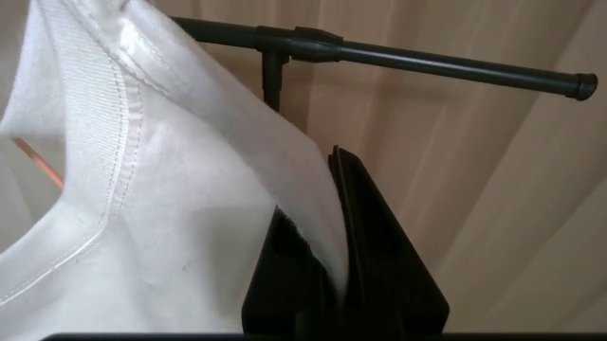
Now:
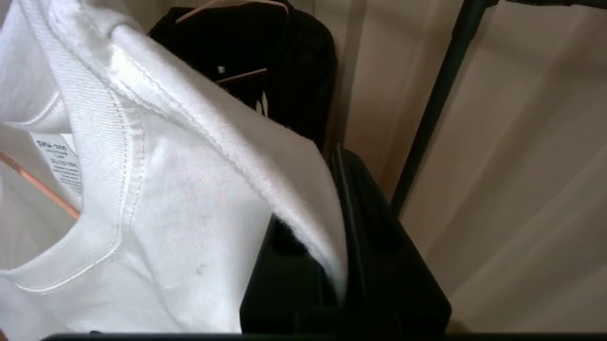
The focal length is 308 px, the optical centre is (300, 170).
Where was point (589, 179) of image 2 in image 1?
[426, 175]
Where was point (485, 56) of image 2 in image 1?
[319, 88]
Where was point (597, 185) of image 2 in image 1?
[432, 179]
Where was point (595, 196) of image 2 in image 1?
[434, 188]
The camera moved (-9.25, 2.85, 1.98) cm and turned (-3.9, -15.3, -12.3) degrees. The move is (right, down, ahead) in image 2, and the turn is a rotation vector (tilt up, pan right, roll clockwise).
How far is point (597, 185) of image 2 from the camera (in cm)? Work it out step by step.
Match in image 1: (432, 179)
Lens distortion: too large to triangulate
Depth ≈ 53.8 cm
